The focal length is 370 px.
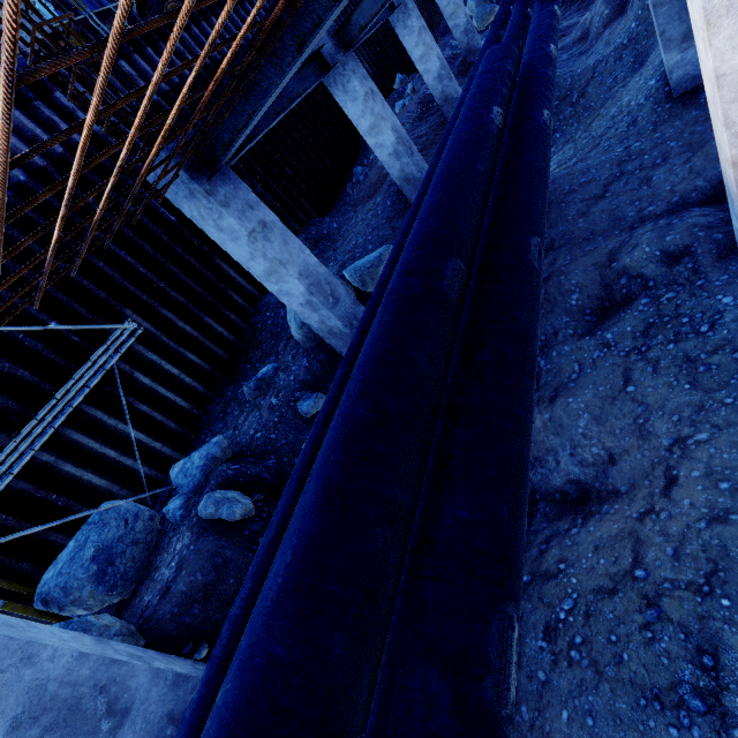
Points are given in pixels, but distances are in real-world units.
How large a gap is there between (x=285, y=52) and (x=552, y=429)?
15.7ft

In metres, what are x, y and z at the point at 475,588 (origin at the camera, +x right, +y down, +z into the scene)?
(0.55, 1.14, 1.92)

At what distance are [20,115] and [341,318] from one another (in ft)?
24.8

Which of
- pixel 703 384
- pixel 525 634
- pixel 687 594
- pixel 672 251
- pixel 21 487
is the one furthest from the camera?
pixel 21 487

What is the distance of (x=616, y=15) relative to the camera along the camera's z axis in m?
10.2

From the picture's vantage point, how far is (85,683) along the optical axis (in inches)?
114

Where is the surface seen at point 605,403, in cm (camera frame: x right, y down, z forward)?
(262, 38, 407)

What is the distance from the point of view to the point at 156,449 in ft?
24.7

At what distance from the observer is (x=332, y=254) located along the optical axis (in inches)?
408

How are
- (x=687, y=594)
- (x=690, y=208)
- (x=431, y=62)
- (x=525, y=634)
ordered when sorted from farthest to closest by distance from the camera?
1. (x=431, y=62)
2. (x=690, y=208)
3. (x=525, y=634)
4. (x=687, y=594)

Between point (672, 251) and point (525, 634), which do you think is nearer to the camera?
point (525, 634)

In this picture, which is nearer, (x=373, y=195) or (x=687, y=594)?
(x=687, y=594)

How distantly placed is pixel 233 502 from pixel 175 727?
7.56ft

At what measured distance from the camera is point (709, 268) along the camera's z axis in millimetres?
4031

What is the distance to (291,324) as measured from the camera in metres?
7.45

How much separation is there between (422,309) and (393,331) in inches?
11.7

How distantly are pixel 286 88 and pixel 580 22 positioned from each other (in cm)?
1204

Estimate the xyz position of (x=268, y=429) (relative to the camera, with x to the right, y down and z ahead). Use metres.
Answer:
(-1.77, 1.06, 6.49)

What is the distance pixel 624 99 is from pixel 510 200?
610 centimetres

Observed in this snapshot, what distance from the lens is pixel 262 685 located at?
151 cm

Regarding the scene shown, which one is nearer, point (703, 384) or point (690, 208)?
point (703, 384)

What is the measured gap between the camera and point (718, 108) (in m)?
2.61

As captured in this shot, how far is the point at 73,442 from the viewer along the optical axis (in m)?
6.64
